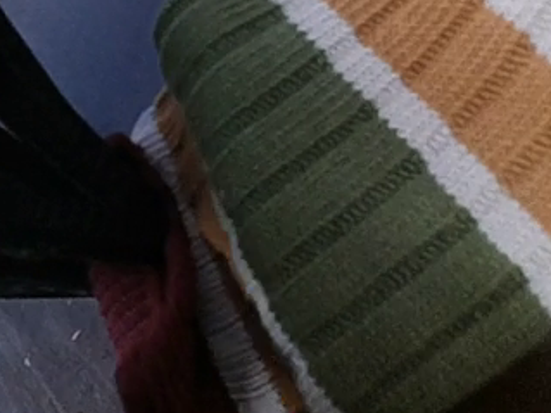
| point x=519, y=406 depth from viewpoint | 3.1 inches |
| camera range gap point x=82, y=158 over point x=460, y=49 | 1.1 inches |
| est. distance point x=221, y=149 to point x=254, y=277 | 0.9 inches |
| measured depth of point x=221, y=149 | 4.2 inches |
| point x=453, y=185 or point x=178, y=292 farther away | Point x=178, y=292 |
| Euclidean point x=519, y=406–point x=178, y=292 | 2.5 inches |
